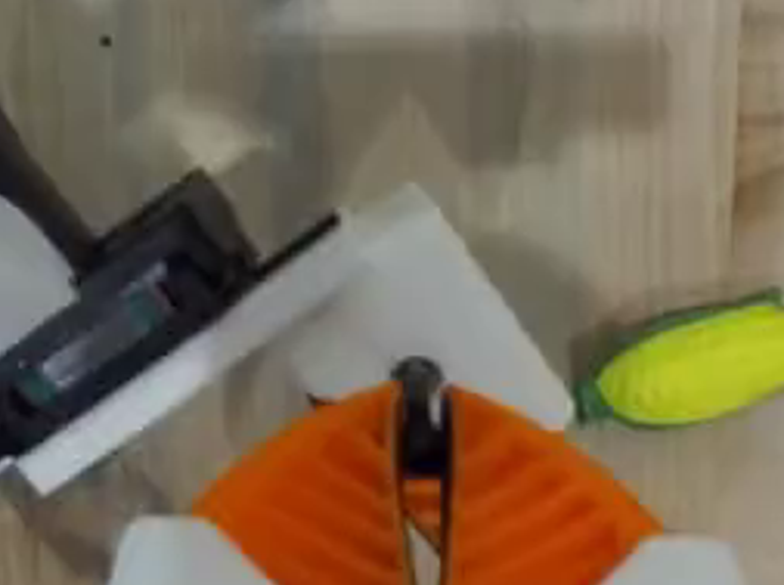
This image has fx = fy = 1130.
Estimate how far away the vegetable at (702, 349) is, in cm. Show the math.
Physical span ≈ 3.7 cm
Edges: (693, 309), (717, 415)
Span in pixels = sqrt((717 - 693)^2 + (415 - 309)^2) = 109 px
Distance = focal length * physical span / span in pixels = 1130 * 3.7 / 109 = 38.4 cm
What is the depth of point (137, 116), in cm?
37.5
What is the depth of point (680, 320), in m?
0.388
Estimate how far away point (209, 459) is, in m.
0.408
